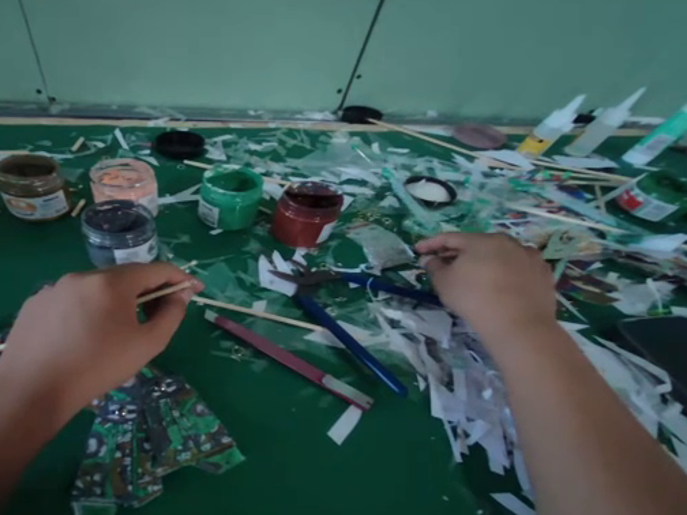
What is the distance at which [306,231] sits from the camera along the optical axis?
1.276 ft

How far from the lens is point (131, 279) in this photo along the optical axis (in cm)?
21.8

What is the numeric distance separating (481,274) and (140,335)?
0.737 ft

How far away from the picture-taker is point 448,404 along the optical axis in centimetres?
30.2

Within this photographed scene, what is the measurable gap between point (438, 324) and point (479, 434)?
0.10 meters

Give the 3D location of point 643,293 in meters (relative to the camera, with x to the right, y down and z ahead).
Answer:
(0.247, 0.045, 0.461)

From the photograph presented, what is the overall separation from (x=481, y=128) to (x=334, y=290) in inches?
17.54

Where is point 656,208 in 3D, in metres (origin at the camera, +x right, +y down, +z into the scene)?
(0.308, -0.062, 0.566)

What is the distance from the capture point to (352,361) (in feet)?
1.02

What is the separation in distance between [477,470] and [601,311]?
225mm

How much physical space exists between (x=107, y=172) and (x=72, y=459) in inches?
11.65

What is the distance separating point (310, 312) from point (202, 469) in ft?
0.52

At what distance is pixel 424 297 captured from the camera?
38.2cm

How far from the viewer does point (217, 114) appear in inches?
23.32

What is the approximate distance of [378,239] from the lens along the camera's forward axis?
415 millimetres

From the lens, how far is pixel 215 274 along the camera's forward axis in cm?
33.3

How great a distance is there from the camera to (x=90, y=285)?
0.658 ft

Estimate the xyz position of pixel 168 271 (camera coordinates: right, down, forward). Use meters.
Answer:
(-0.102, 0.010, 0.246)
